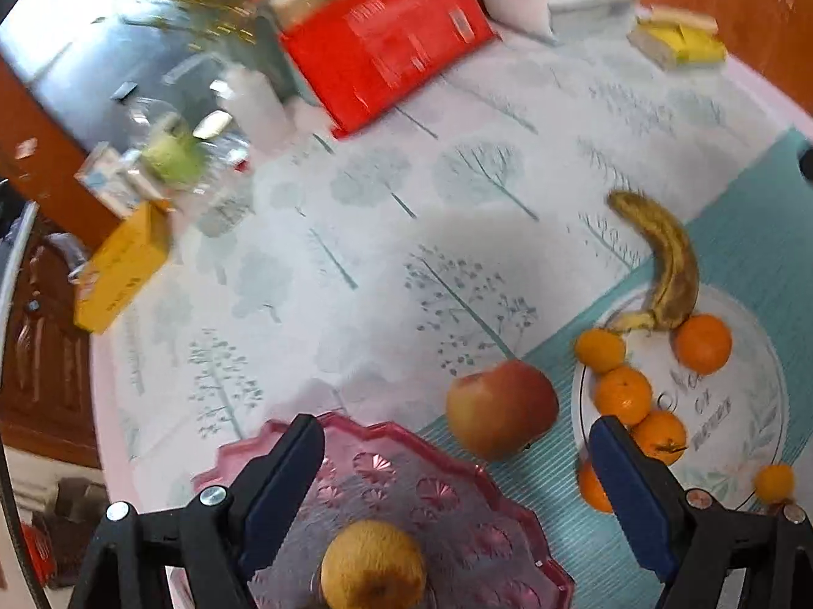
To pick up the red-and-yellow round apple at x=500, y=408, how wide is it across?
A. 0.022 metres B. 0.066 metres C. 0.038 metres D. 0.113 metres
B. 0.066 metres
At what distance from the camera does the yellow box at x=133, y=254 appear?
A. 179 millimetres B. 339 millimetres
B. 339 millimetres
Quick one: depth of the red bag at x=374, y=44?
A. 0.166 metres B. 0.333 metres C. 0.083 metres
B. 0.333 metres
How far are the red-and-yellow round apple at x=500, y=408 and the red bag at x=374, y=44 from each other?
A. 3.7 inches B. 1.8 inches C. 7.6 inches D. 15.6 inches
D. 15.6 inches
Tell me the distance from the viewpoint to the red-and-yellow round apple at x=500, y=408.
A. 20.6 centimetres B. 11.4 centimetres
A. 20.6 centimetres
